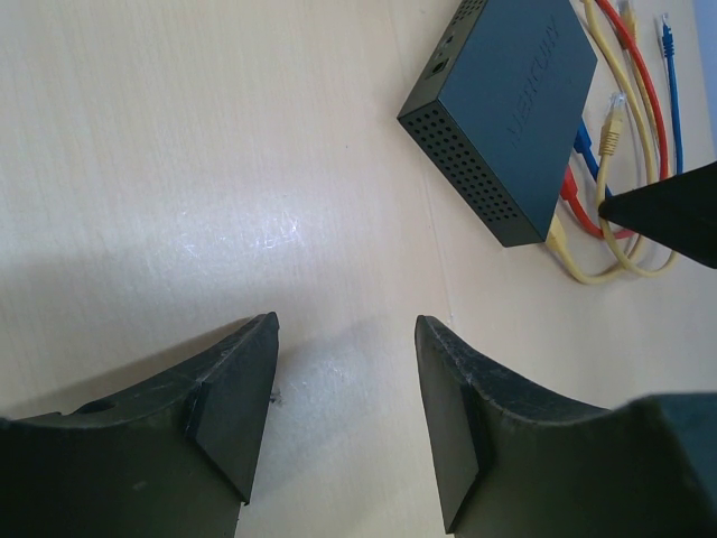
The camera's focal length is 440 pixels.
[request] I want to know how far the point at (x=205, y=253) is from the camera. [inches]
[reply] 5.6 inches.
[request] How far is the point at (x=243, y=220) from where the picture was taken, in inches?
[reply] 5.9 inches.
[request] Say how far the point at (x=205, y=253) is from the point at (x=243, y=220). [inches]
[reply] 0.7 inches.
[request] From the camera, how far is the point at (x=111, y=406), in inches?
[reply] 2.9 inches.
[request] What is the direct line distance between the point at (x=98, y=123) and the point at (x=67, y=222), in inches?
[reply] 1.2 inches.
